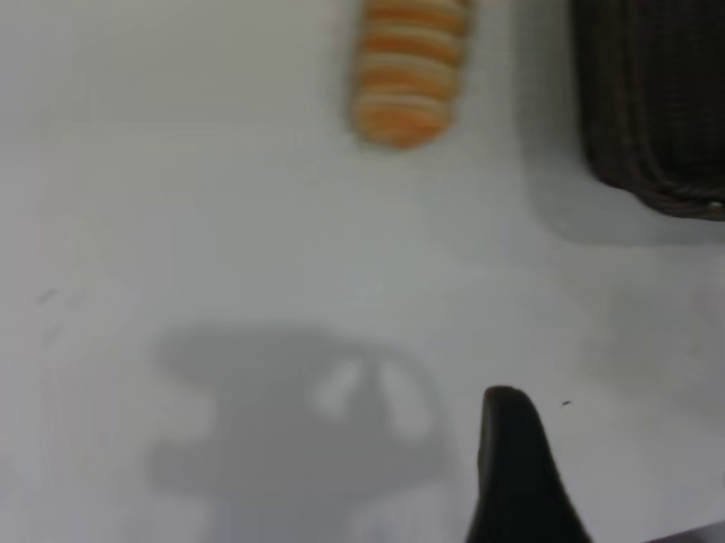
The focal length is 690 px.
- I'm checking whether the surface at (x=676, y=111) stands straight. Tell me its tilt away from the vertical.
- 87°
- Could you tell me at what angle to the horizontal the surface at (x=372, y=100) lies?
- 26°
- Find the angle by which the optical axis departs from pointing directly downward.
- 9°
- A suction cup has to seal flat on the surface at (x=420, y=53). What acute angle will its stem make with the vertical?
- 4°
